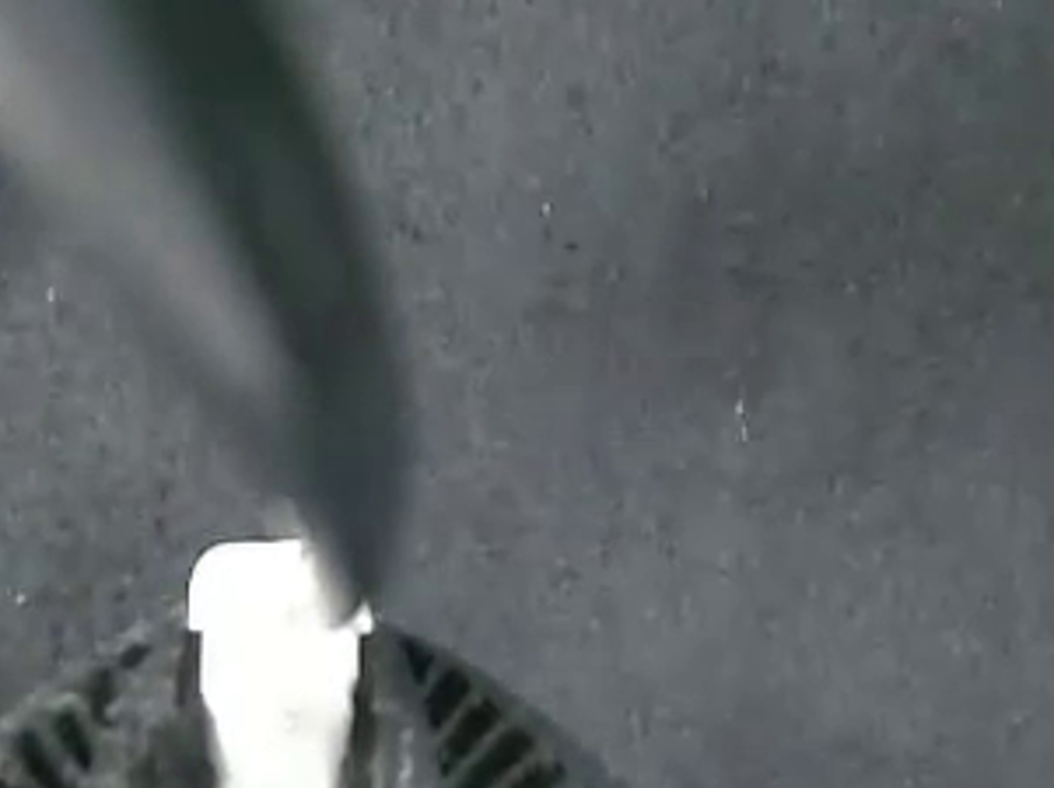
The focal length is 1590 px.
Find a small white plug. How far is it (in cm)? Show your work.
Position in the image: (274, 681)
Edges: (201, 695), (351, 695)
Span in the image = 351 - 201 = 150 px
Physical span ~ 1.2 cm
Depth = focal length * physical span / span in the image = 1590 * 1.2 / 150 = 12.7 cm
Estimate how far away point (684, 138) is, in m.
0.20
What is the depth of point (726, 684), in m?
0.21
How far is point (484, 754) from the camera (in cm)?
11.3
